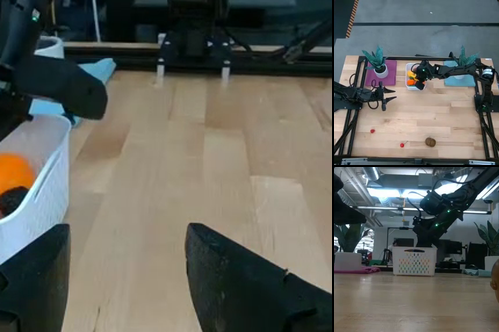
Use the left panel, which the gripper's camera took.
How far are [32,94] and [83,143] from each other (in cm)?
19.8

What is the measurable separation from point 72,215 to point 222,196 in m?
0.14

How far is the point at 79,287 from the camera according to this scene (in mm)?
265

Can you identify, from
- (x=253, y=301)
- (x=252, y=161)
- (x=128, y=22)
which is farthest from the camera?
(x=128, y=22)

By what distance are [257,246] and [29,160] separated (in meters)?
0.21

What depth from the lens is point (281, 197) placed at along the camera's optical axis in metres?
0.38

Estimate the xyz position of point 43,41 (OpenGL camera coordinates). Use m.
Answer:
(-0.186, 0.191, -0.553)

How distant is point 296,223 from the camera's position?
1.131ft

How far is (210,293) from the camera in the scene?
8.9 centimetres

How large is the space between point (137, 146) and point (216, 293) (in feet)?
1.19

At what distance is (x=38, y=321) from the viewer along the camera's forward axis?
0.221 ft

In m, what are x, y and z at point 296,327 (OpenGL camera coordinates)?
(0.019, -0.025, -0.060)

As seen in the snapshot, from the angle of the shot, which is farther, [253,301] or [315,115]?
[315,115]

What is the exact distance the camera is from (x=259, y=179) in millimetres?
399

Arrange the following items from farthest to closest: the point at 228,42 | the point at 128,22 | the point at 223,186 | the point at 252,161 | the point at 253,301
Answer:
the point at 128,22, the point at 228,42, the point at 252,161, the point at 223,186, the point at 253,301

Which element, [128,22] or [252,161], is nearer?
[252,161]

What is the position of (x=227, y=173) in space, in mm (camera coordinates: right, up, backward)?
(60, -8, -406)

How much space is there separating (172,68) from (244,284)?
2.012ft

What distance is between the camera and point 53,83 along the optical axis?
24.0cm

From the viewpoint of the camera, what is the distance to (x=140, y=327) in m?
0.24

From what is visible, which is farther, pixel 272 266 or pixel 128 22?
pixel 128 22

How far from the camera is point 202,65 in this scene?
65.1cm
